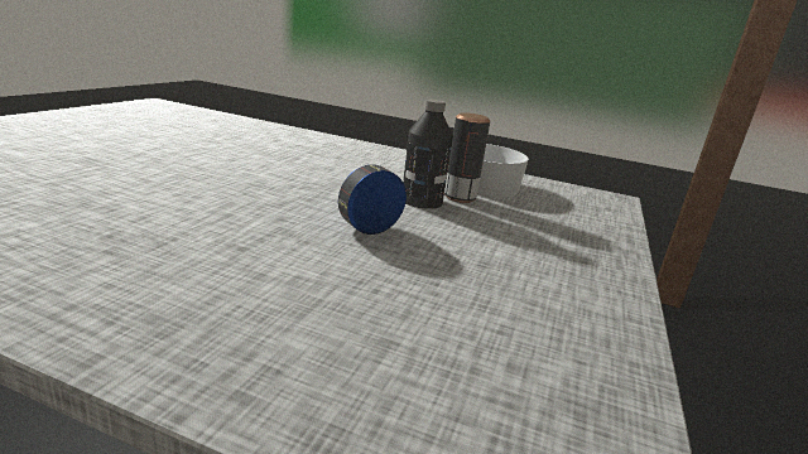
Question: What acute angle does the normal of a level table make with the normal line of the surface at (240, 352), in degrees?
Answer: 0

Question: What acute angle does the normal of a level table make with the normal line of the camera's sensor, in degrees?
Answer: 68

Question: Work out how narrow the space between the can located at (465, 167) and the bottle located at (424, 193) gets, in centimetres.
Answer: 1.3

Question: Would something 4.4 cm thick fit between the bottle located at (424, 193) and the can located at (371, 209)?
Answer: Yes

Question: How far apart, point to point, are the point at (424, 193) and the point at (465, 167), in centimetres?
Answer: 8.1

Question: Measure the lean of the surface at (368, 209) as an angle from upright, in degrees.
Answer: 0

